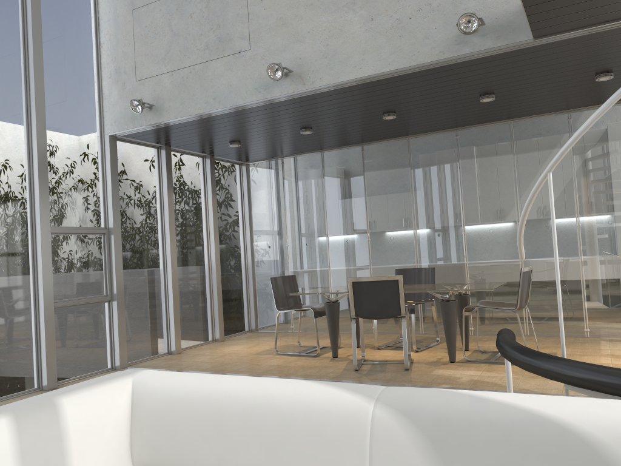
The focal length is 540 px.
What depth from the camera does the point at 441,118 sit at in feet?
21.1

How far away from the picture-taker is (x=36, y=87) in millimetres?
5414

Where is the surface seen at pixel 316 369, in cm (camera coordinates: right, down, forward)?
(7, 139, 550)

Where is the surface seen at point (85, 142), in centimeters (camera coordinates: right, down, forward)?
(-252, -102, 603)

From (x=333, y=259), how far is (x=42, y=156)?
411 cm

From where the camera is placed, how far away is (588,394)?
2170 mm

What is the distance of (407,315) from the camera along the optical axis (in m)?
5.75

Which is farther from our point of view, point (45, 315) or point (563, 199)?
point (563, 199)

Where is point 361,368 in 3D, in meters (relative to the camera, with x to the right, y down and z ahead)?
(0.52, 1.36, 5.43)

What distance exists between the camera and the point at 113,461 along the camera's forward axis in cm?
206

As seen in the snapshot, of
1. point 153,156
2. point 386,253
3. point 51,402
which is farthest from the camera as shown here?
point 386,253

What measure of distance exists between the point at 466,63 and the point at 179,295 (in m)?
4.66

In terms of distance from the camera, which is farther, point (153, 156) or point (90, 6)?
point (153, 156)

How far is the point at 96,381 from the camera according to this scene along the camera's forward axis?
86.8 inches

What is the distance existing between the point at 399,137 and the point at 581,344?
3.43 metres

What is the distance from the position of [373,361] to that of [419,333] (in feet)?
5.86

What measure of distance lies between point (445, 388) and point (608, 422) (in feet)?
10.2

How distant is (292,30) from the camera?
5052mm

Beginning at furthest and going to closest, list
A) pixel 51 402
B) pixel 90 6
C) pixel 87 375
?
pixel 90 6, pixel 87 375, pixel 51 402

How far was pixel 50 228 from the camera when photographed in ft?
17.9

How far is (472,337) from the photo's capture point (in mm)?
6783

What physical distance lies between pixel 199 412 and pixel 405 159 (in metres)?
5.91

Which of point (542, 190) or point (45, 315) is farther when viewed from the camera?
point (542, 190)
